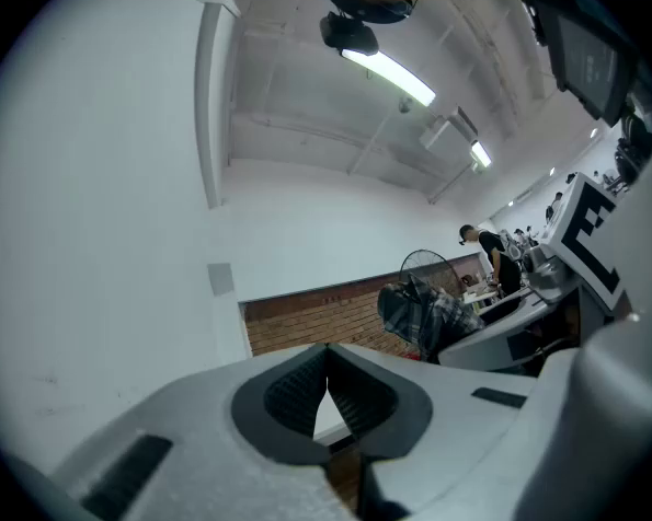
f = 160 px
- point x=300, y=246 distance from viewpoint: 1.5 m
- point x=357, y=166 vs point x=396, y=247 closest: point x=396, y=247
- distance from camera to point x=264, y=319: 1.2 m
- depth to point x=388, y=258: 1.9 m
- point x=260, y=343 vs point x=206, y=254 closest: point x=206, y=254
